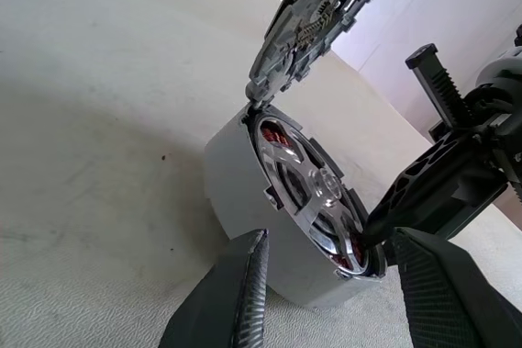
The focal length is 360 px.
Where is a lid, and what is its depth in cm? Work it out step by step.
Pixel: (310, 27)
Endpoints: (277, 10), (323, 53)
Size in the image = √((323 − 277)² + (53 − 10)²) = 63 px
True size ≈ 2.4 cm
Depth = focal length × true size ÷ size in the image = 360 × 2.4 ÷ 63 = 13.7 cm
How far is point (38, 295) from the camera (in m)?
0.100
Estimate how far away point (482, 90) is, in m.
0.177
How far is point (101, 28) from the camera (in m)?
0.227
